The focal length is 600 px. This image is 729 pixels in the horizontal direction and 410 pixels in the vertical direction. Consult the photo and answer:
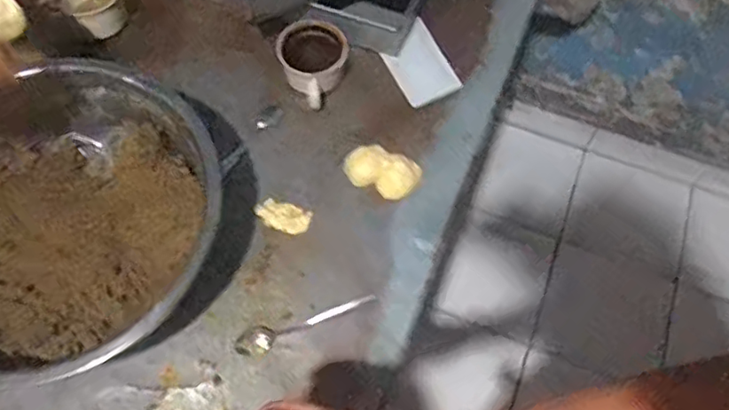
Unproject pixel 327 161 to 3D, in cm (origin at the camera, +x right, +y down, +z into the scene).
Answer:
(-4.8, -5.6, 77.7)

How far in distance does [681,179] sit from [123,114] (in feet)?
4.778

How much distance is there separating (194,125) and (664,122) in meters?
1.272

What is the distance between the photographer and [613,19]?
1.300m

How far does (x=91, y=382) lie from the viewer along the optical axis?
0.640m

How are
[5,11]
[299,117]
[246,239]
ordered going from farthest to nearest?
[299,117] → [246,239] → [5,11]

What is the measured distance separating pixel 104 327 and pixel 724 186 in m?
1.544

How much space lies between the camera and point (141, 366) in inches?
25.50

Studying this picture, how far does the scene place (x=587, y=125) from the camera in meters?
1.608

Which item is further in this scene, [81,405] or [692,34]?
[692,34]

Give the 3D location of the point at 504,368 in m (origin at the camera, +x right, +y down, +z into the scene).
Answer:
(0.312, 0.365, 1.336)

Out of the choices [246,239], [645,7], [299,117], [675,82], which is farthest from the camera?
[675,82]

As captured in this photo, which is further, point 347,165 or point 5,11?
point 347,165

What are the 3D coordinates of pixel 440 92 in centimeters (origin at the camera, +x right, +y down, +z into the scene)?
(10.4, -15.4, 82.4)

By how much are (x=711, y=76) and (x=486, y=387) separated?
2.795 ft

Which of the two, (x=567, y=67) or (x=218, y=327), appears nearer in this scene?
(x=218, y=327)

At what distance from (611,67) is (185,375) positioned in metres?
1.218

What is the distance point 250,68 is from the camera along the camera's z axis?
83.0 cm

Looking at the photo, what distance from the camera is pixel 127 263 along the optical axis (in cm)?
67.6

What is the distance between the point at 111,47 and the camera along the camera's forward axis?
849 mm

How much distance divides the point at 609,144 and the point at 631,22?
41.6 centimetres

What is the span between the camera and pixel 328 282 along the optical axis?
70.5 centimetres

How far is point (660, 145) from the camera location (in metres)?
1.564
